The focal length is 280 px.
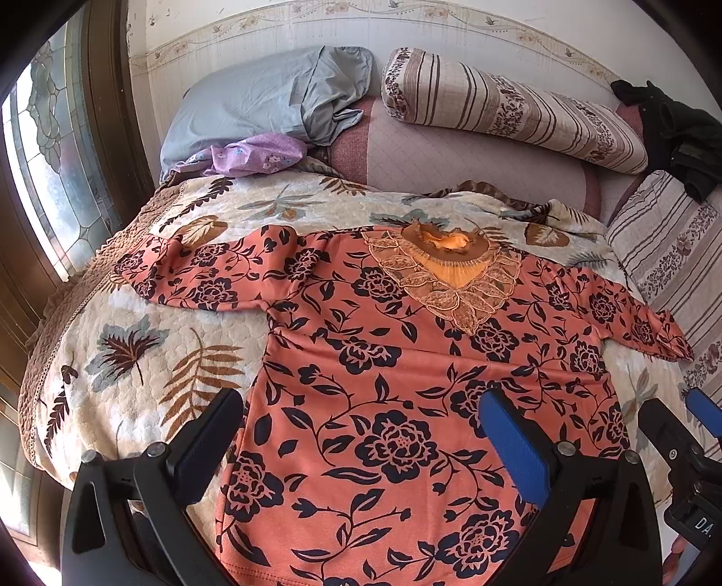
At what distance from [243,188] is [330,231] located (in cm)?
29.1

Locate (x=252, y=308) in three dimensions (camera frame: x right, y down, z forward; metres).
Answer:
(-0.136, -0.002, 0.331)

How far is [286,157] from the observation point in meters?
0.54

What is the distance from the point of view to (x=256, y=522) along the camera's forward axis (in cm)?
17.6

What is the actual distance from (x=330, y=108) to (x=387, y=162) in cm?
20.0

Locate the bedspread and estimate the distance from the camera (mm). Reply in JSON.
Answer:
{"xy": [136, 343], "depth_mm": 284}

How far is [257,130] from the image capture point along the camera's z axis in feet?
1.78

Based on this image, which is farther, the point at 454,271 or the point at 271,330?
the point at 454,271

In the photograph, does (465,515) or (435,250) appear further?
(435,250)

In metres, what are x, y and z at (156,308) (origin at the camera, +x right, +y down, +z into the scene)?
(-0.305, -0.003, 0.334)

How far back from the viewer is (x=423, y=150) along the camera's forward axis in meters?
0.56

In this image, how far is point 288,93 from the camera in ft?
1.71

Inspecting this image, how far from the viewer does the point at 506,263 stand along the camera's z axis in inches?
16.52

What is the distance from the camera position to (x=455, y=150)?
0.54 meters

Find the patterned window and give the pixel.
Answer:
(50, 180)

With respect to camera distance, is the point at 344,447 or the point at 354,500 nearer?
the point at 354,500

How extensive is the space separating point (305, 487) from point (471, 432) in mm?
164

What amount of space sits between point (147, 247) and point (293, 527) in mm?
550

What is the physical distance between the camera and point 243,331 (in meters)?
0.32
